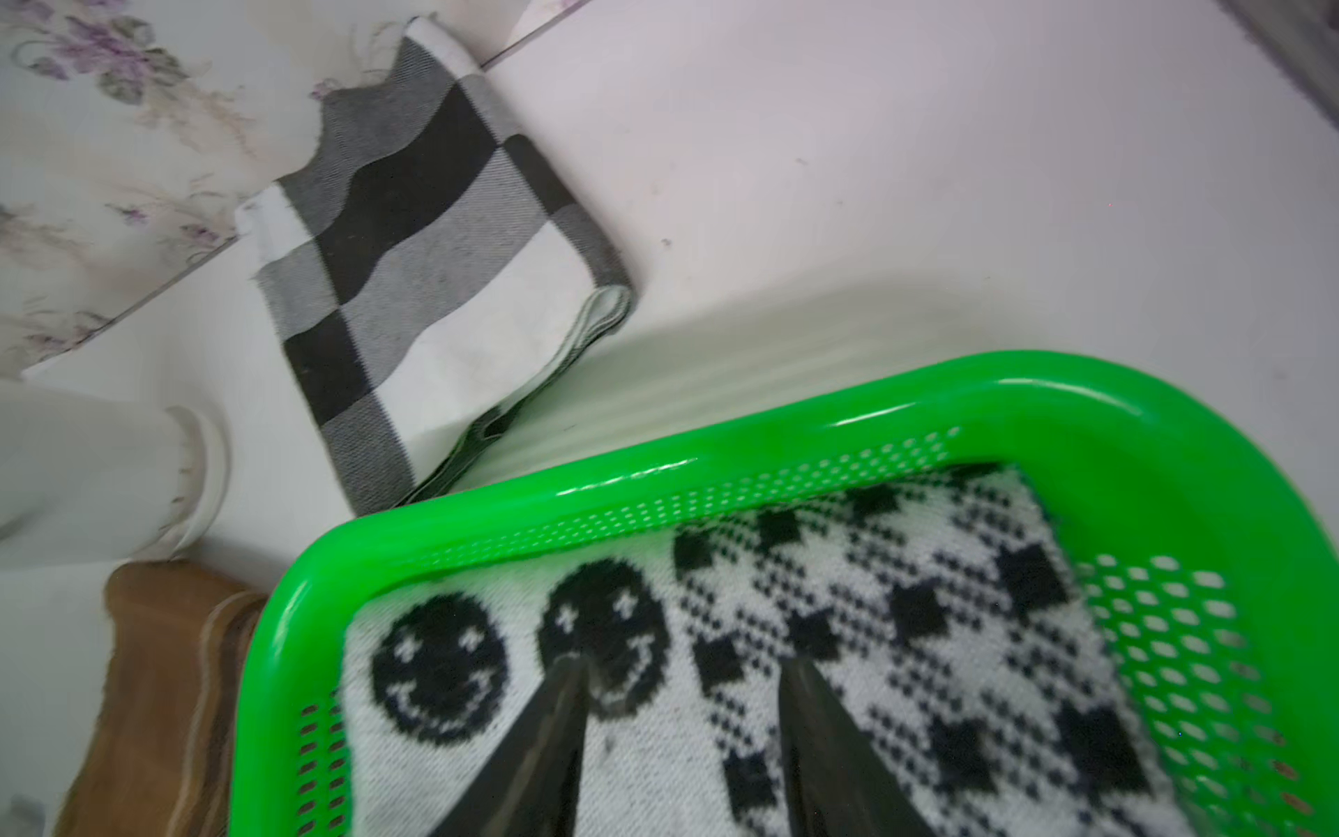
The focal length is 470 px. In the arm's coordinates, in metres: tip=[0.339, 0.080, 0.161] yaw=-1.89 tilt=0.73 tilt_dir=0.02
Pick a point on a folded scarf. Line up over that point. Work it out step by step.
Folded scarf: at (871, 617)
Where the gripper would land: (742, 609)
Error right in the picture ≈ 0.047 m
Error up in the picture ≈ 0.000 m
Picture right, in the arm's axes = (cos(yaw), sin(yaw)) = (cos(-1.89), sin(-1.89)) = (-0.314, -0.949)
Picture up, in the arm's axes = (-sin(yaw), cos(yaw)) = (0.949, -0.314)
Move = error right · picture right + error up · picture up = 0.047 · (-0.314, -0.949) + 0.000 · (0.949, -0.314) = (-0.015, -0.045) m
Goal = tip + move = (0.339, 0.080) + (-0.015, -0.045) = (0.324, 0.035) m
Distance to move = √((-0.015)² + (-0.045)²) = 0.047 m
Lined up before the move (within 0.02 m)? 0.047 ≥ 0.02, so no
